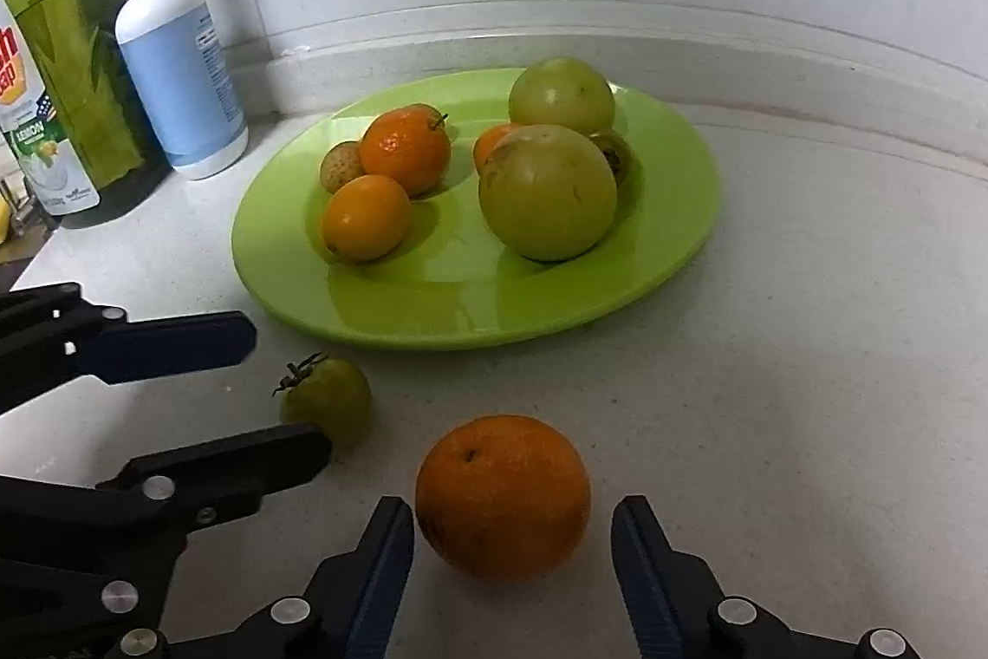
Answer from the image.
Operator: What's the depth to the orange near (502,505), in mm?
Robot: Its depth is about 111 mm.
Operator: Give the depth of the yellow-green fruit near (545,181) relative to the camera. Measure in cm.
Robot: 16.7 cm.
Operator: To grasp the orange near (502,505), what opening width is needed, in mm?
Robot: Close to 40 mm.
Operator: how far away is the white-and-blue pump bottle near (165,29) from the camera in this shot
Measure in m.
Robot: 0.208 m.
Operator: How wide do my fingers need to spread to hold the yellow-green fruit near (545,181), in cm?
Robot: I'd put it at 4.7 cm.
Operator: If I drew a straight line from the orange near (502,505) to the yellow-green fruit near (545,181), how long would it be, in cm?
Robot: I'd say 10.6 cm.
